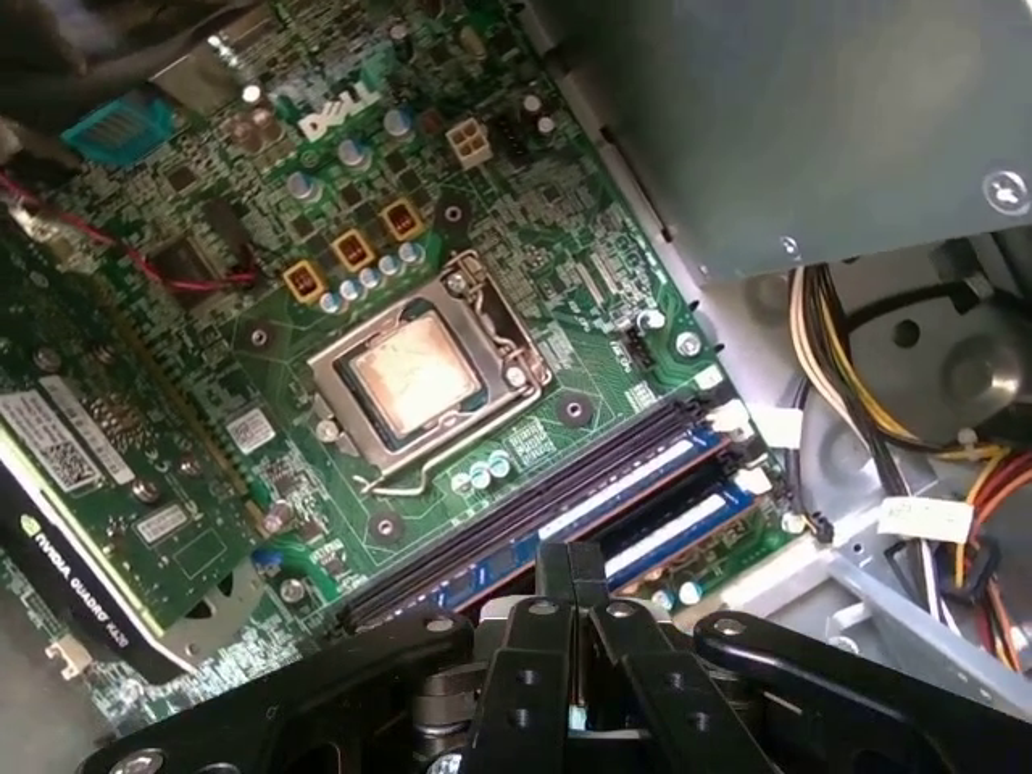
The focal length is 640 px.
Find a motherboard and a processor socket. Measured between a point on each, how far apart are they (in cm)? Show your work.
Motherboard: pixel (374, 347), depth: about 20.4 cm
Processor socket: pixel (421, 379), depth: about 20.6 cm
Gap across the image: about 1.8 cm
Depth gap = 20.6 - 20.4 = 0.2 cm
Straight-line distance = sqrt(gap across the image^2 + depth gap^2) = sqrt(1.8^2 + 0.2^2) = 1.8 cm
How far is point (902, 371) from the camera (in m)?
0.224
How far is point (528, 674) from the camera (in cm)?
9.5
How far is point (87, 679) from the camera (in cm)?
21.7
